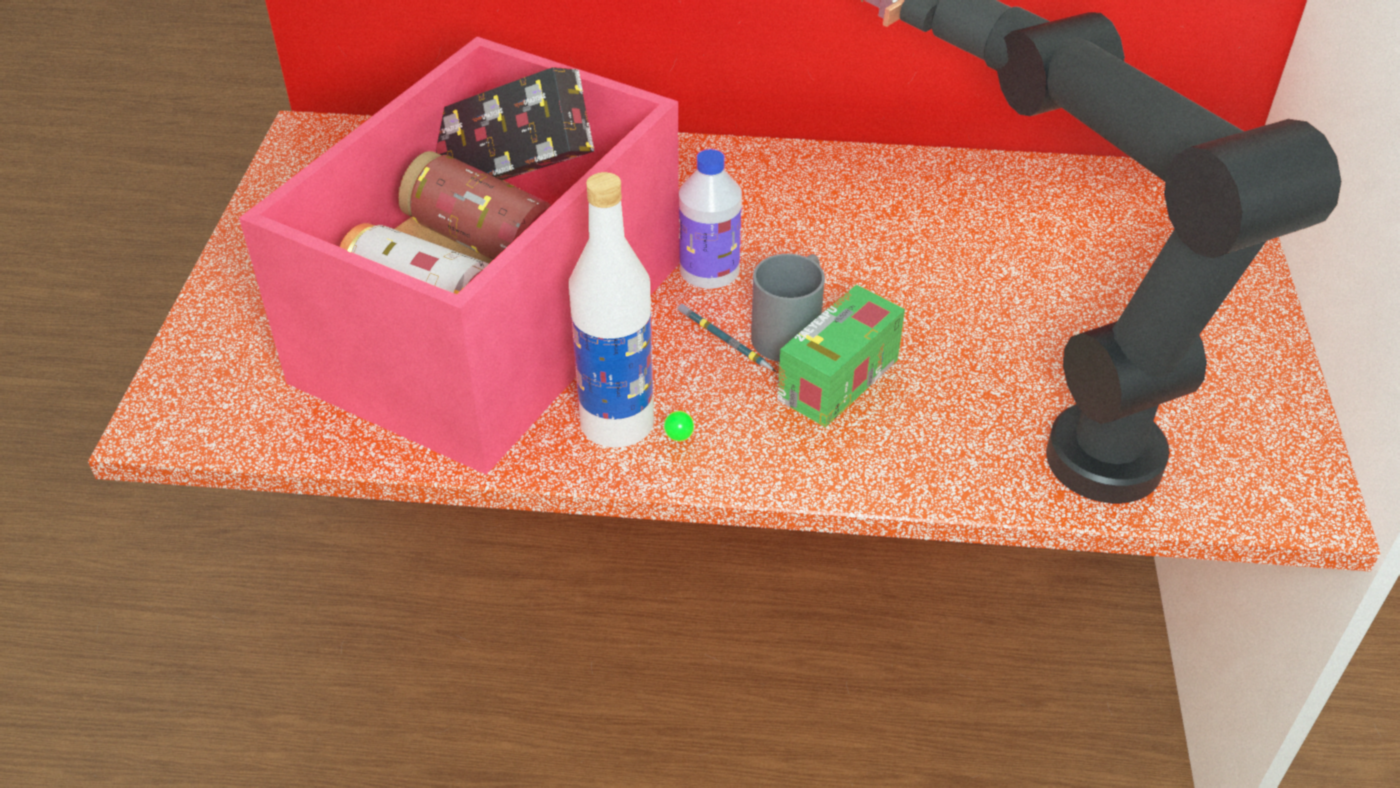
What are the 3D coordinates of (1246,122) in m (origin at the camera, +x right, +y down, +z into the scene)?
(0.702, -0.349, 1.797)

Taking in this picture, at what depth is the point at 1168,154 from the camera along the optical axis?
115.7 centimetres

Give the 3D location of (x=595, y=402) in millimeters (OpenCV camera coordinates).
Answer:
(-103, 8, 1379)

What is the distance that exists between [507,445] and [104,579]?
39.15 inches

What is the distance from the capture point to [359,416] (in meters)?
1.447

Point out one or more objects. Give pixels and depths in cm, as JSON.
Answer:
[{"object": "jar", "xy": [467, 204], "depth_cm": 142.5}, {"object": "bottle", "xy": [611, 326], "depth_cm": 130.2}]

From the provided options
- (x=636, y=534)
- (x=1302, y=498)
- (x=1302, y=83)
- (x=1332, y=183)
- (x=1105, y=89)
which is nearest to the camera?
(x=1332, y=183)

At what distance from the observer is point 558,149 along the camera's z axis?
1.449 metres

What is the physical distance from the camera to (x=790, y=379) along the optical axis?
1.431 metres

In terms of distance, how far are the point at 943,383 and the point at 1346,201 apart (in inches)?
18.12

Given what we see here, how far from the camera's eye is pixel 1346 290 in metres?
1.448

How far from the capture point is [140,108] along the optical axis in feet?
9.756

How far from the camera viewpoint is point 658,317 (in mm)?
1559

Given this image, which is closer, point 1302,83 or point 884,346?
point 884,346

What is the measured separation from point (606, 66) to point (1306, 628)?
1.079m

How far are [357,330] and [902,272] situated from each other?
0.630 metres

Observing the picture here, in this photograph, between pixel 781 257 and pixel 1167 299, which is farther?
pixel 781 257

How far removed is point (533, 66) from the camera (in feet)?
5.008
